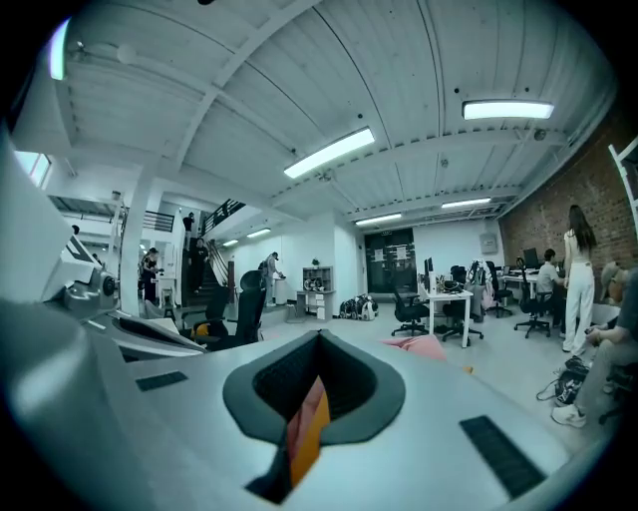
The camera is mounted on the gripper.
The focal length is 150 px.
For this image, determine the depth of the spot at pixel [191, 174]. In feet, please.
=> 6.1 feet
Find the depth of the spot at pixel [247, 279]. In feet, please.
=> 3.7 feet
How far from the spot at pixel [247, 279] is the spot at pixel [424, 177], in feet?
=> 11.0 feet
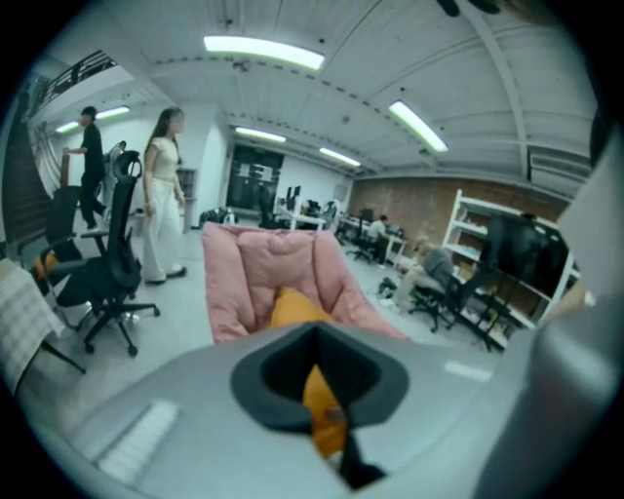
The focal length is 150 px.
For this image, determine the depth of the spot at pixel [369, 238]. In feet, please.
=> 10.8 feet
Find the depth of the spot at pixel [292, 222]. In feet, please.
=> 7.8 feet
How far from the spot at pixel [421, 187] is the spot at pixel [292, 222], in feet?
=> 10.9 feet
